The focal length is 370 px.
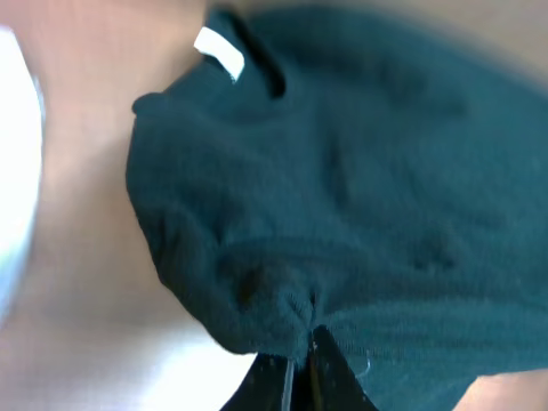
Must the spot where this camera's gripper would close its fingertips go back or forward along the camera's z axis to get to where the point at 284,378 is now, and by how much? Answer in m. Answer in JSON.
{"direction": "back", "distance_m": 0.029}

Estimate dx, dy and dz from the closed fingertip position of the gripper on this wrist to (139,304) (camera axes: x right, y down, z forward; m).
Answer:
(-0.144, 0.068, 0.298)

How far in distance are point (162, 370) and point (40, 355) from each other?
0.368 feet

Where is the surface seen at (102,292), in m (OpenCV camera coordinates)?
(-0.172, 0.088, 0.386)

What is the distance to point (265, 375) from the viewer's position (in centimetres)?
6.5

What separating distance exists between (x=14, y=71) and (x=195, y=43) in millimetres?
185

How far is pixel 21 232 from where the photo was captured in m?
0.361

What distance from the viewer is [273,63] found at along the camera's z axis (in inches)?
16.15

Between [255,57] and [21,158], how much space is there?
0.825ft

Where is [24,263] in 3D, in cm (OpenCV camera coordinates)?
(-23.8, 5.5, 37.2)

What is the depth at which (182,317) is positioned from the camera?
402mm

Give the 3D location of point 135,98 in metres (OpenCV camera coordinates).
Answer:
(-0.152, -0.118, 0.422)

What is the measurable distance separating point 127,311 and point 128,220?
93mm

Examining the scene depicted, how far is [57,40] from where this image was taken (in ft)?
1.346

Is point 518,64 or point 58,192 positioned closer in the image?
point 58,192

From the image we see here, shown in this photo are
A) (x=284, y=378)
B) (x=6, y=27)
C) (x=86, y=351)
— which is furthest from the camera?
(x=6, y=27)

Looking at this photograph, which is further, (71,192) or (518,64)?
(518,64)

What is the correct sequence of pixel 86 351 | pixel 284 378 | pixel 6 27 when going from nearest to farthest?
pixel 284 378
pixel 86 351
pixel 6 27

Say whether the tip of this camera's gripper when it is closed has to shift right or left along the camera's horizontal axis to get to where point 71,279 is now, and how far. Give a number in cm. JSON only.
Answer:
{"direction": "left", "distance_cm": 20.6}

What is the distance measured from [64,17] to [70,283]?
28.4cm

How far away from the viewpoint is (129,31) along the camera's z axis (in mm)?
432

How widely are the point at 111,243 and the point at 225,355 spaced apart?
0.556ft

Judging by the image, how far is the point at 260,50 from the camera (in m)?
0.414

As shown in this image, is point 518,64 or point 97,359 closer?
point 97,359

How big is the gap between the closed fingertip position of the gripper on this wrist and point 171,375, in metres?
0.347

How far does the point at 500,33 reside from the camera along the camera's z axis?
1.279ft

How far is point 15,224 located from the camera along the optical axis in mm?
355
